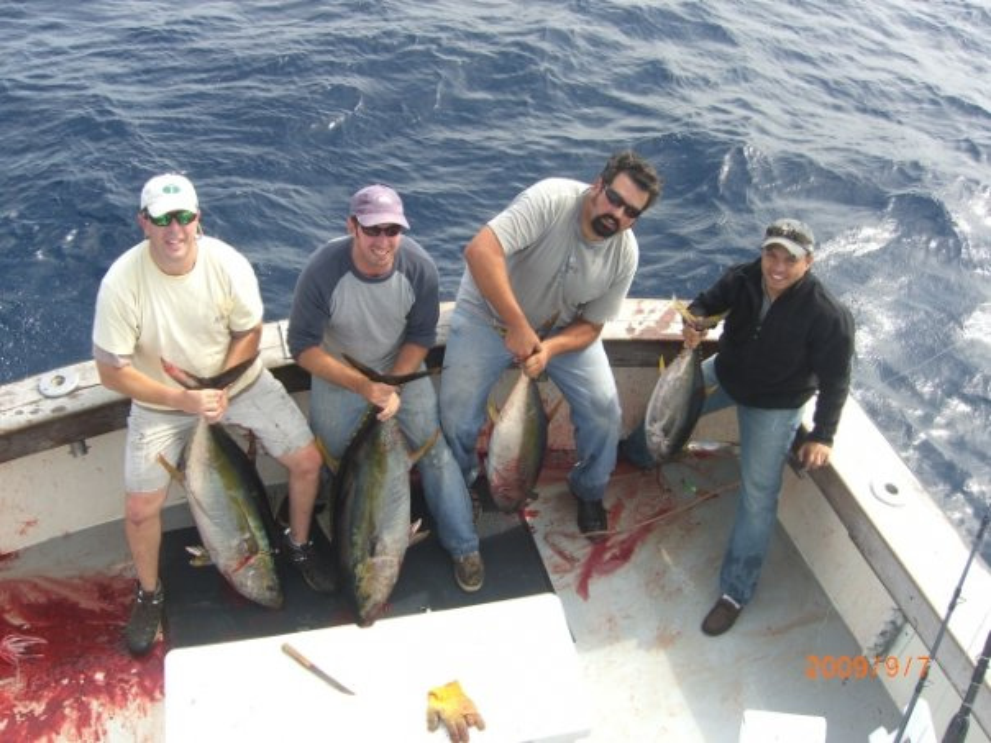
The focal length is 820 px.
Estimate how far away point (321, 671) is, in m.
2.281
